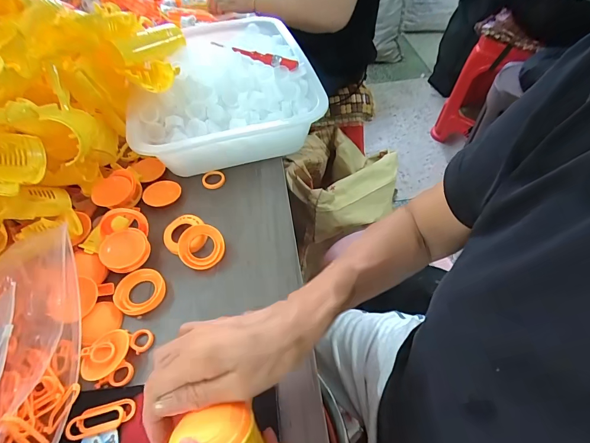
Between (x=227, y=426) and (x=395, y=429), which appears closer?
(x=227, y=426)

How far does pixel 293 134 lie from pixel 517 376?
397 mm

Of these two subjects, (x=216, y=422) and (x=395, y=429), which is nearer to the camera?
(x=216, y=422)

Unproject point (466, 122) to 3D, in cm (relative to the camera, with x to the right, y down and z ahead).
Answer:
(75.4, -43.6, 147.2)

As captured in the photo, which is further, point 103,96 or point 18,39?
point 103,96

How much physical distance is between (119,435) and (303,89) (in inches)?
19.51

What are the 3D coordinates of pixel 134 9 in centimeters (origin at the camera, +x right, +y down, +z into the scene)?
(-42.7, -56.3, 88.8)

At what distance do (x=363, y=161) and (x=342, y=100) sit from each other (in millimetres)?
211

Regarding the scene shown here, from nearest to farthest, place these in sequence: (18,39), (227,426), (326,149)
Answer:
(227,426), (18,39), (326,149)

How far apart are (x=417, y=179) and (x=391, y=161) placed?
533 mm

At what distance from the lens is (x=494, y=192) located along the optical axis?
9.82 inches

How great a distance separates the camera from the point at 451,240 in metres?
0.358

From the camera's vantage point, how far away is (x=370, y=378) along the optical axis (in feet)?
1.574

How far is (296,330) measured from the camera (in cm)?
24.5

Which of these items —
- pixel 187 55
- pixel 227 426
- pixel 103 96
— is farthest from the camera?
pixel 187 55

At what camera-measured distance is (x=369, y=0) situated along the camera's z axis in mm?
864

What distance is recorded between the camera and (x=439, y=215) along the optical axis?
35.3 centimetres

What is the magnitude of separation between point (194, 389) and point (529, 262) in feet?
0.739

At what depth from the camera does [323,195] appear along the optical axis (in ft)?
2.547

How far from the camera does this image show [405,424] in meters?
0.301

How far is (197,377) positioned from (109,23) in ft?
1.761

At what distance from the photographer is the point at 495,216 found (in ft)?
0.805

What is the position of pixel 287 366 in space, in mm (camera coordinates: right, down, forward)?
(-5, 102, 235)
